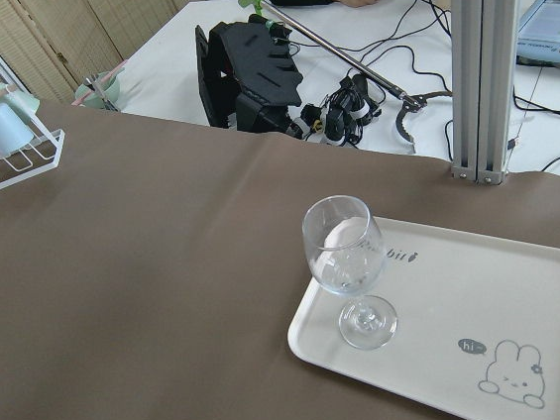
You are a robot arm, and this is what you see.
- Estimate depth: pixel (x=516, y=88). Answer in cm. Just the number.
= 89.0
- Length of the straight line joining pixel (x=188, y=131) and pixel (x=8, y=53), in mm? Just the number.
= 1081
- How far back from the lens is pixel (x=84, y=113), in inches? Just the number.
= 44.1
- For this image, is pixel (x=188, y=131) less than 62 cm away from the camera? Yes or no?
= No
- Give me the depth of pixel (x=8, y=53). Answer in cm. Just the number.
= 158.7
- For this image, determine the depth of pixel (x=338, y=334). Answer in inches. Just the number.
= 21.9
